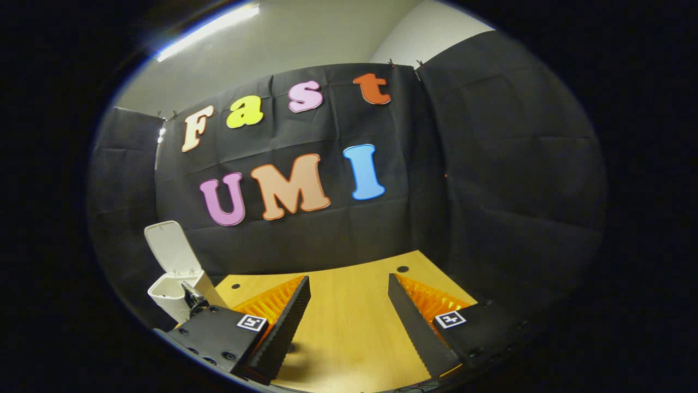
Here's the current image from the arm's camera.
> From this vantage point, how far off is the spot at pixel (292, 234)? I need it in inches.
37.0
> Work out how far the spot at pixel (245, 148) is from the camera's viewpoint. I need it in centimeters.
85.7
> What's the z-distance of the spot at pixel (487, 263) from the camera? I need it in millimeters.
683
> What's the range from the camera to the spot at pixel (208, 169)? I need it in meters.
0.838
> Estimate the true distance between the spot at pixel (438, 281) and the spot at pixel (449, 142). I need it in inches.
32.0
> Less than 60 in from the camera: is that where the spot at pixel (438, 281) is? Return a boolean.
true
